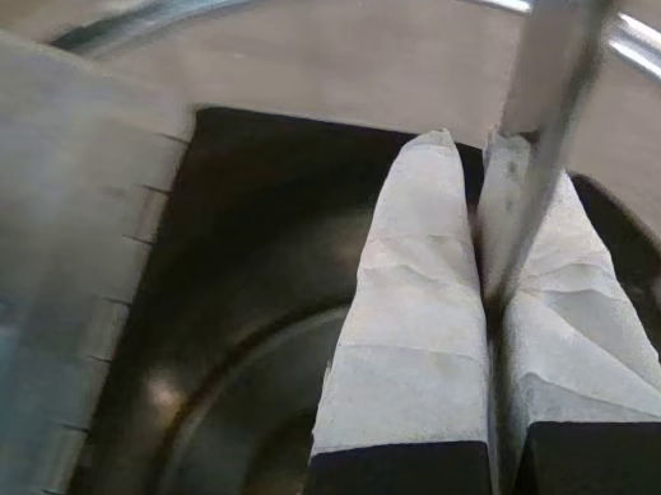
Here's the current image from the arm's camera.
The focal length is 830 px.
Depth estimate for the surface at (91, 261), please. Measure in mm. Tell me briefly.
Maybe 171 mm.
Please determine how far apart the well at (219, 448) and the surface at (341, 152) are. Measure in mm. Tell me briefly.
Best guess: 68 mm.
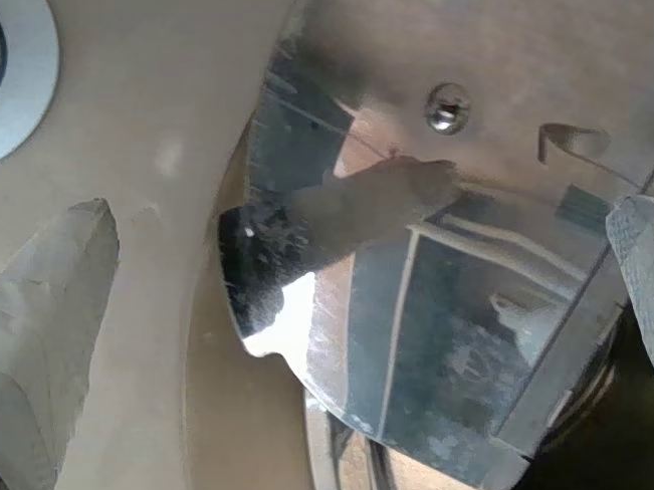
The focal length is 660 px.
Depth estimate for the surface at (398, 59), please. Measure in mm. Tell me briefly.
Maybe 128 mm.
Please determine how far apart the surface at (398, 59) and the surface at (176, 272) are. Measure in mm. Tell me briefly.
Best guess: 80 mm.
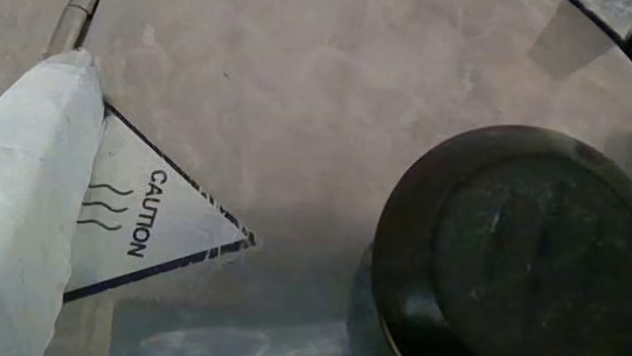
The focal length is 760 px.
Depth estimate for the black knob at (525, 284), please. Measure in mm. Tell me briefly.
Maybe 104 mm.
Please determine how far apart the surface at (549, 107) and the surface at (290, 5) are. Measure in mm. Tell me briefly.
Best guess: 53 mm.
